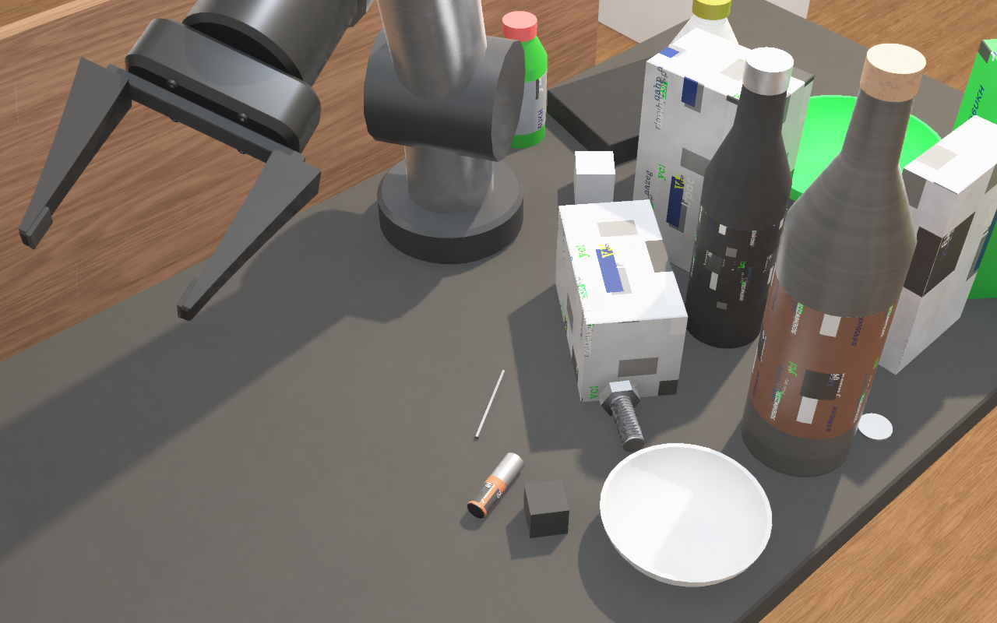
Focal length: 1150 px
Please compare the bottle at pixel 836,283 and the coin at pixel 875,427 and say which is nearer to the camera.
the bottle
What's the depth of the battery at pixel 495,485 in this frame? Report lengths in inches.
29.9 inches
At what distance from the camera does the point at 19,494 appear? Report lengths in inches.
30.4 inches
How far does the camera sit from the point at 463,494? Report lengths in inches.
30.4 inches
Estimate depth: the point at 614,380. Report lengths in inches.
32.2 inches
